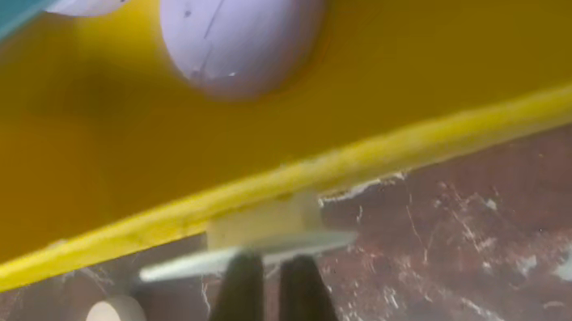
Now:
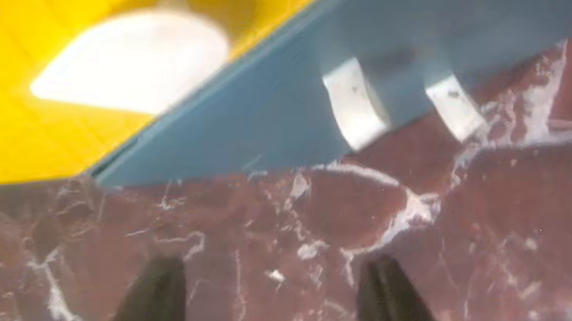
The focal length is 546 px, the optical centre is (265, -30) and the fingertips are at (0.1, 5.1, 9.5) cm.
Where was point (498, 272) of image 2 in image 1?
[459, 226]
